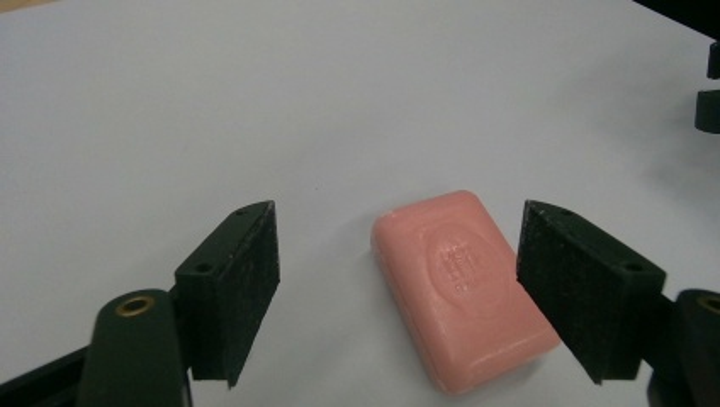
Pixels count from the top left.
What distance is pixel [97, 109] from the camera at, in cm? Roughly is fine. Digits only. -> 22
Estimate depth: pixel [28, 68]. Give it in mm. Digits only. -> 238
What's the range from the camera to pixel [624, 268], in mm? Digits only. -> 67
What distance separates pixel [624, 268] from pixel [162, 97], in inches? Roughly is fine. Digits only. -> 10
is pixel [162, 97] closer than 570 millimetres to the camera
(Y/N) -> Y
